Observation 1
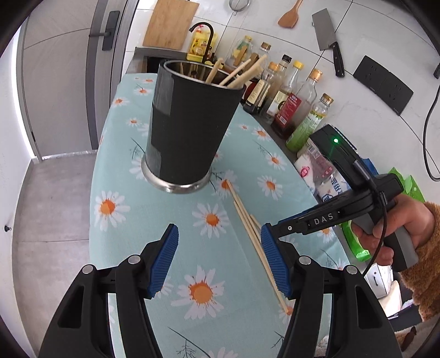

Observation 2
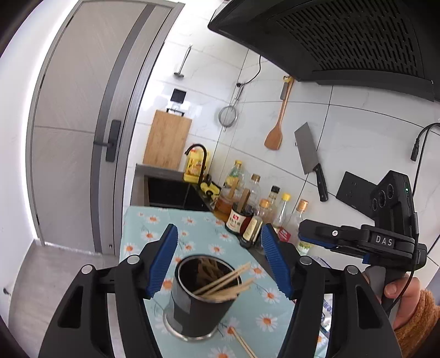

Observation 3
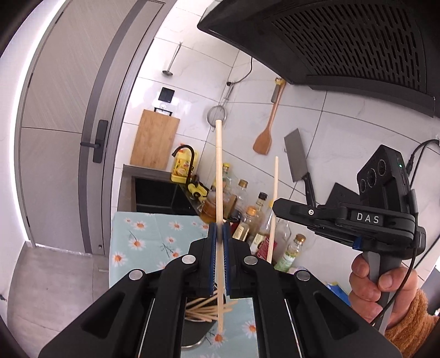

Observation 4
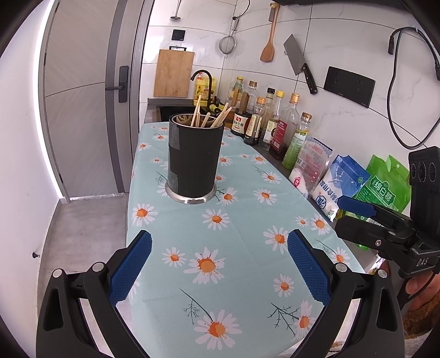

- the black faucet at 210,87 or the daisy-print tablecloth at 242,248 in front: The daisy-print tablecloth
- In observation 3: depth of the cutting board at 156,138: 101.7 centimeters
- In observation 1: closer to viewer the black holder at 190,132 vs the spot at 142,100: The black holder at 190,132
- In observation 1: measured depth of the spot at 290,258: 8.0 centimeters
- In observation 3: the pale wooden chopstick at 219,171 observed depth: 12.9 centimeters
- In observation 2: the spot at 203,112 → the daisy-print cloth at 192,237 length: 86.1 centimeters
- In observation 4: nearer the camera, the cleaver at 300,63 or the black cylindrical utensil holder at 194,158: The black cylindrical utensil holder
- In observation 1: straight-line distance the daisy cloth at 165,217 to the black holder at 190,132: 11.6 centimeters
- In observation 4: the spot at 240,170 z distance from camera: 50.5 centimeters
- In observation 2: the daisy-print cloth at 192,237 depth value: 58.9 centimeters
